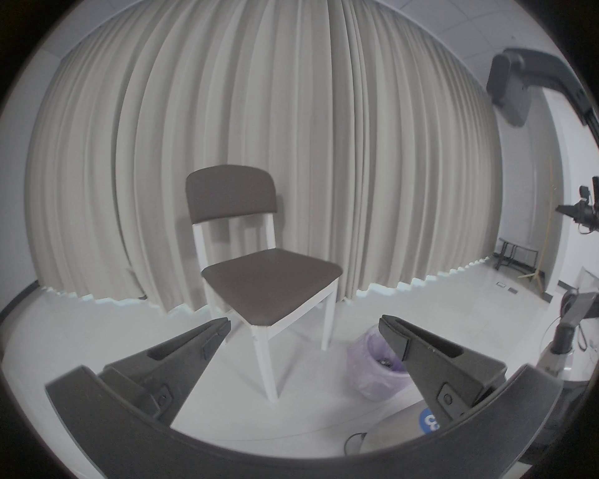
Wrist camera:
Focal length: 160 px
Measured in 3D, the distance from the point at (385, 195) to the point at (182, 287) is 1358 mm.
Measured in 3D, the distance from the point at (359, 215) to the point at (178, 267) is 1041 mm.
Measured in 3D, the distance from the point at (328, 229) to the point at (323, 205) is 135 mm.
Judging by eye, the point at (328, 229) is 868 mm from the camera.
The camera sees the point at (182, 287) at a depth of 791 mm.
The distance between the lens and the point at (385, 195) is 944 mm.
The depth of the point at (178, 267) is 750 mm.
The depth of the point at (359, 215) is 873 mm.
